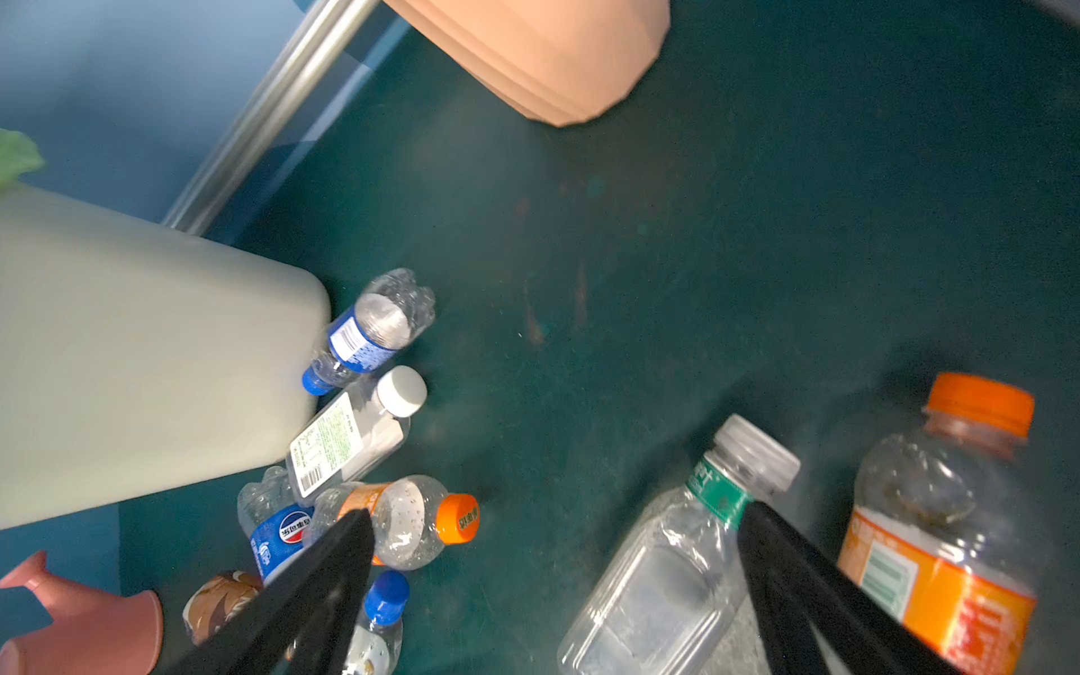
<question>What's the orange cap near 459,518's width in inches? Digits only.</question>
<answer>1.3</answer>
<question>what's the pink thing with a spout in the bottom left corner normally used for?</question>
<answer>watering plants</answer>
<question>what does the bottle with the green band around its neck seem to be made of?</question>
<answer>it looks like clear plastic.</answer>
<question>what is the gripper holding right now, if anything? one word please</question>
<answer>nothing</answer>
